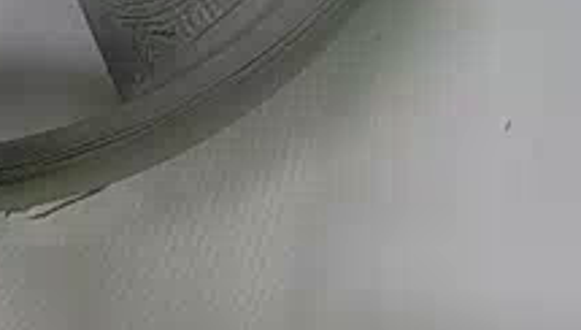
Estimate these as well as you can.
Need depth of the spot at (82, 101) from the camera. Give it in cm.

17.1 cm

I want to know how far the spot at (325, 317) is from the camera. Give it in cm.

18.9 cm

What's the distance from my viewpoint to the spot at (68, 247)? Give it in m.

0.171 m

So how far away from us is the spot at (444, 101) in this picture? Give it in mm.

206 mm

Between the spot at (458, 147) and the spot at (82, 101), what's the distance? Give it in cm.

12.4 cm

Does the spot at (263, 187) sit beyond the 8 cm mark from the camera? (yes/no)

yes

